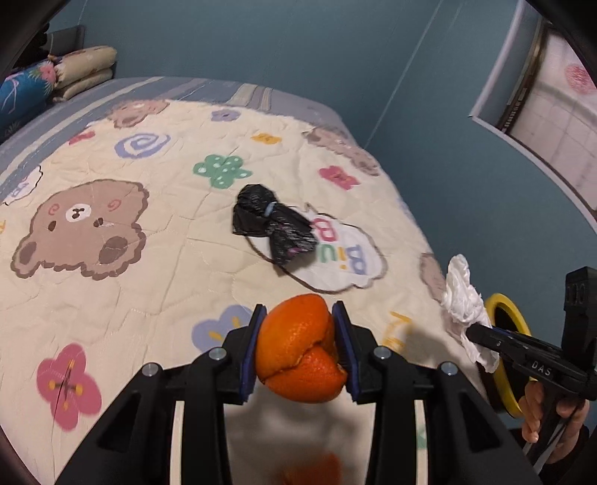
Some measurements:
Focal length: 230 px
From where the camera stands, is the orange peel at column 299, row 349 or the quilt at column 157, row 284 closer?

the orange peel

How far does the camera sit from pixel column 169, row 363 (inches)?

6.1 inches

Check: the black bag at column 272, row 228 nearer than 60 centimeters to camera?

yes

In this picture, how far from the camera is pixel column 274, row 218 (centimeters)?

26.9 centimeters

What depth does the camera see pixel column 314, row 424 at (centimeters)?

15.5 centimeters

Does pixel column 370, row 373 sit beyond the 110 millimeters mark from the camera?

no

